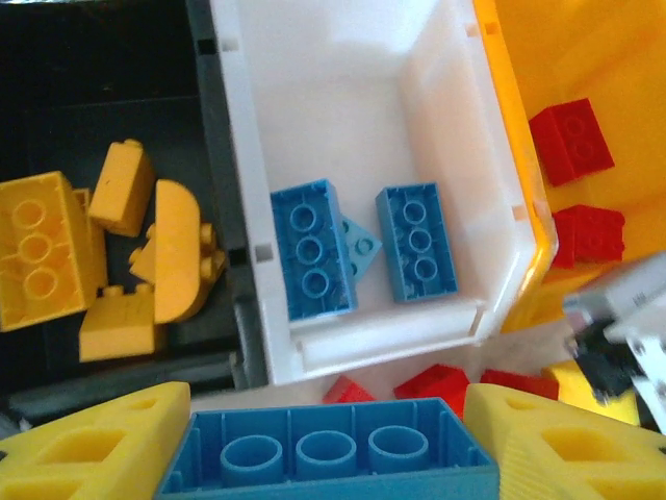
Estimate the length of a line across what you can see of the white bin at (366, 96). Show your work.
Physical size: about 11.9 cm
Opposite edges: (241, 192), (510, 151)
Apparent size = sqrt((510 - 241)^2 + (192 - 151)^2) = 272 px
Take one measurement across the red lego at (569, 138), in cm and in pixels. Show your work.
Physical size: about 4.7 cm
Opposite edges: (558, 105), (581, 175)
Apparent size = sqrt((581 - 558)^2 + (175 - 105)^2) = 74 px
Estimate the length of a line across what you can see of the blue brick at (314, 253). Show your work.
Physical size: about 6.3 cm
Opposite edges: (303, 184), (324, 314)
Apparent size = sqrt((324 - 303)^2 + (314 - 184)^2) = 132 px
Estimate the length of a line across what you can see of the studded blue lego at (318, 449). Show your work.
Physical size: about 5.9 cm
Opposite edges: (178, 449), (482, 449)
Apparent size = 482 - 178 = 304 px
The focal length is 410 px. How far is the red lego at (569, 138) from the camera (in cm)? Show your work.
Distance from the camera = focal length * physical size / apparent size = 410 * 4.7 / 74 = 26.0 cm
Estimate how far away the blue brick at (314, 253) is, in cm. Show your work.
Distance from the camera = focal length * physical size / apparent size = 410 * 6.3 / 132 = 19.6 cm
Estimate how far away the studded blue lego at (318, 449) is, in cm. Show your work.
Distance from the camera = focal length * physical size / apparent size = 410 * 5.9 / 304 = 8.0 cm
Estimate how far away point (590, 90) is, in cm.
26.8
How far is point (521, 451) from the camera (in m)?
0.07
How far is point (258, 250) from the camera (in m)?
0.16
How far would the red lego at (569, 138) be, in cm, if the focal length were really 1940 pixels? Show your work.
Distance from the camera = focal length * physical size / apparent size = 1940 * 4.7 / 74 = 123.2 cm
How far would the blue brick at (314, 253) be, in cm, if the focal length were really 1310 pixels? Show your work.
Distance from the camera = focal length * physical size / apparent size = 1310 * 6.3 / 132 = 62.5 cm
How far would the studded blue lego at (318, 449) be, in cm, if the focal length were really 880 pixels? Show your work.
Distance from the camera = focal length * physical size / apparent size = 880 * 5.9 / 304 = 17.1 cm
